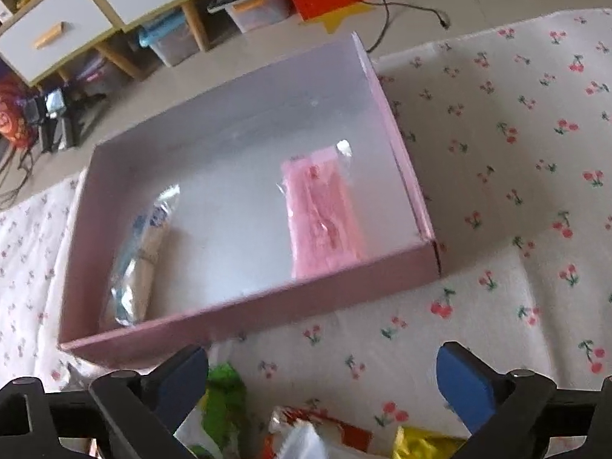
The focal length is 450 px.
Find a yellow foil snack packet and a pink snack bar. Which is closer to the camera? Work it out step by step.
Yellow foil snack packet: at (421, 451), depth ~ 17.2 cm
Pink snack bar: at (323, 227), depth ~ 25.8 cm
Comparison: 17.2 < 25.8
Closer: yellow foil snack packet
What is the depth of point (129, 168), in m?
0.385
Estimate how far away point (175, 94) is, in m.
1.068
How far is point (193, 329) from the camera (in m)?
0.256
